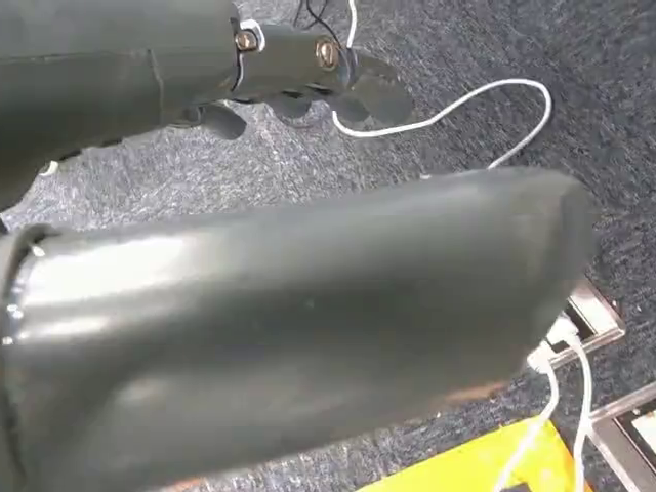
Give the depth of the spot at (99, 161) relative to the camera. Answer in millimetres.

The depth is 916 millimetres.

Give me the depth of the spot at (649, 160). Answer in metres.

0.560 metres or so.

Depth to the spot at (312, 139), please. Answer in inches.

I'd say 29.5 inches.

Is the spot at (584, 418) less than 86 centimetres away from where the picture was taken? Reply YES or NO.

YES

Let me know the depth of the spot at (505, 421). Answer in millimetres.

Roughly 518 millimetres from the viewpoint.

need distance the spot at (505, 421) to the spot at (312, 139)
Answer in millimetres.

roughly 505 millimetres

